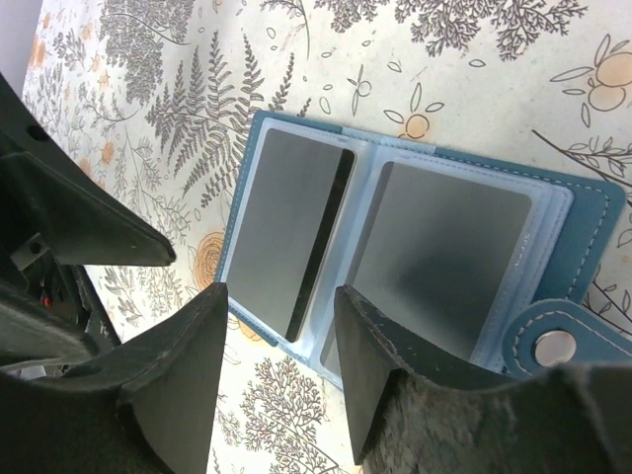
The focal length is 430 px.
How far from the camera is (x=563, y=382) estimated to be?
35 millimetres

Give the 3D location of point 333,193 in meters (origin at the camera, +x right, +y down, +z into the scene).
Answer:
(0.007, -0.018, 0.176)

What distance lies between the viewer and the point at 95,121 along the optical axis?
0.361m

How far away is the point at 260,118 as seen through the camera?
21.6 cm

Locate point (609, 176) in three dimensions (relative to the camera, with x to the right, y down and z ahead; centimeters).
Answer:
(8.3, -1.7, 12.7)

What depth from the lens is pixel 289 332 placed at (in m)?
0.189

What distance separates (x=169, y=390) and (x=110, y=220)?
0.123 metres

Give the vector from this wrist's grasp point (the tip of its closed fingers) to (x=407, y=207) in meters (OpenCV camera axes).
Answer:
(0.045, -0.030, 0.007)

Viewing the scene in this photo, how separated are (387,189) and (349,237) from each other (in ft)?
0.080

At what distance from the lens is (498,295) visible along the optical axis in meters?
0.134

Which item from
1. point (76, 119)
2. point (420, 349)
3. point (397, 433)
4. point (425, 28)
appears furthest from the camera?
point (76, 119)

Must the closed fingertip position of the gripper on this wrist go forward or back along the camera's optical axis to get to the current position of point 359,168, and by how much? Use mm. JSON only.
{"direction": "forward", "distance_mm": 21}

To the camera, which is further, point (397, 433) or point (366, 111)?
point (366, 111)

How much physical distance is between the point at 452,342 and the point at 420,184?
0.178 ft

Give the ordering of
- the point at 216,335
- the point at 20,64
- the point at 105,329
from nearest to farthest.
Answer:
the point at 216,335
the point at 105,329
the point at 20,64

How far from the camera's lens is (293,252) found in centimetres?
18.8

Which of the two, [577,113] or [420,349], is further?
[577,113]

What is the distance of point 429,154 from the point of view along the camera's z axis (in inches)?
6.18

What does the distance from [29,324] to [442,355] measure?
12.9cm

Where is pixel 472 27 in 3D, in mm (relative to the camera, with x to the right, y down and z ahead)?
(55, -74, 155)

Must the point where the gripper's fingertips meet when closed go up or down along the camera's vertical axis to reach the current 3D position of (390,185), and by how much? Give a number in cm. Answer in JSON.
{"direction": "up", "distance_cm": 3.9}

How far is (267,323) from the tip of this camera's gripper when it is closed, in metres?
0.055

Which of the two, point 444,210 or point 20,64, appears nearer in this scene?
point 444,210

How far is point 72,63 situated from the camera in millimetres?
407

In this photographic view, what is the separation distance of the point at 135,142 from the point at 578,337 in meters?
0.296

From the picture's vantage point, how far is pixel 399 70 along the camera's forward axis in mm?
172

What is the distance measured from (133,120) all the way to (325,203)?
0.210 meters
